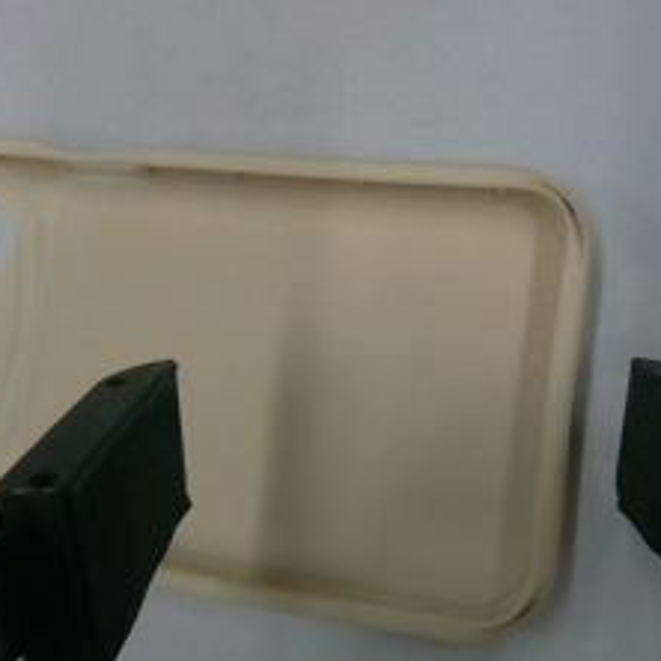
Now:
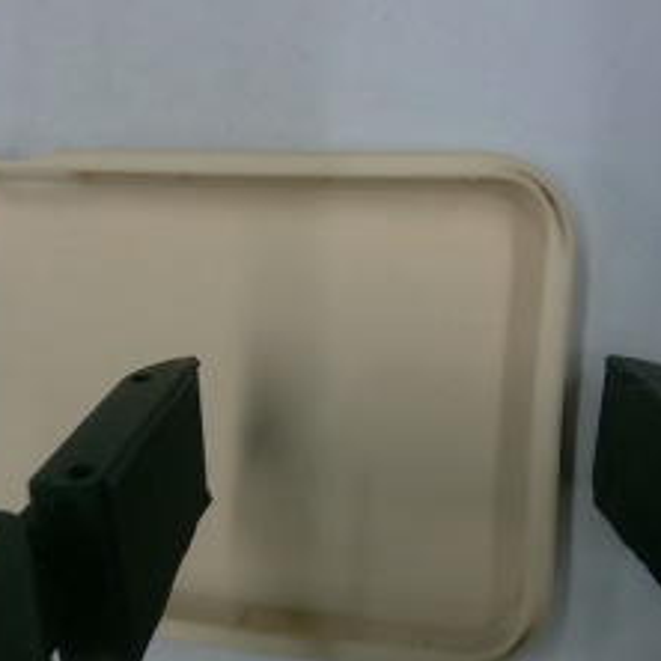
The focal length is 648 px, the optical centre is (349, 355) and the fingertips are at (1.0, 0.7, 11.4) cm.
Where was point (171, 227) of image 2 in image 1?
[223, 222]
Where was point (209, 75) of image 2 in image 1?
[266, 87]
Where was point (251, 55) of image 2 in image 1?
[305, 71]
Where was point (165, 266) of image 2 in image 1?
[214, 257]
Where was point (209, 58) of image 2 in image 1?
[267, 71]
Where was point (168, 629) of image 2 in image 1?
[194, 587]
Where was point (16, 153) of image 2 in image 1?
[88, 146]
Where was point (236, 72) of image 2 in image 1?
[290, 86]
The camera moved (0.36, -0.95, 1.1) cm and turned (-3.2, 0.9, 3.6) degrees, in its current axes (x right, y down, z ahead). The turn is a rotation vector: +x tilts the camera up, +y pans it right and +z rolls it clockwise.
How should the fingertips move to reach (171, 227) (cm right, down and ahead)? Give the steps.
Same point in image 1: (223, 222)
Lens distortion: small
Corrected for the turn = (223, 222) rotated by (3.2, -0.9, -3.6) degrees = (201, 192)
Shift in y = 192 - 227 = -35 px
Pixels from centre = 192 - 355 = -163 px
Depth = (focal length × move down - pixels from centre × move ahead) / shift = (648 × (-0.95) - (-163) × 1.1) / (-35) = (-615.6 - (-179.3)) / (-35) = -436.3 / (-35) = 12.5 cm
Right of the camera = (x - centre x) × depth / focal length = (171 - 349) × 12.5 / 648 = -3.4 cm
Down from the camera = (y - centre y) × depth / focal length = (227 - 355) × 12.5 / 648 = -2.5 cm
Offset = (right, down, depth) - fingertips = (-3.4, -2.5, 12.5) - (1.0, 0.7, 11.4) = (-4.4, -3.2, 1.1) cm
Would closing now pinch that exact spot? no
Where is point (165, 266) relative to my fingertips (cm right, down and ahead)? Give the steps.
Same point in image 1: (214, 257)
Lens distortion: small
Corrected for the turn = (214, 257) rotated by (3.2, -0.9, -3.6) degrees = (195, 228)
Shift in y = 228 - 266 = -38 px
Pixels from centre = 228 - 355 = -127 px
Depth = (focal length × move down - pixels from centre × move ahead) / shift = (648 × (-0.95) - (-127) × 1.1) / (-38) = (-615.6 - (-139.7)) / (-38) = -475.9 / (-38) = 12.5 cm
Right of the camera = (x - centre x) × depth / focal length = (165 - 349) × 12.5 / 648 = -3.5 cm
Down from the camera = (y - centre y) × depth / focal length = (266 - 355) × 12.5 / 648 = -1.7 cm
Offset = (right, down, depth) - fingertips = (-3.5, -1.7, 12.5) - (1.0, 0.7, 11.4) = (-4.5, -2.4, 1.1) cm
Would closing now pinch that exact spot? no
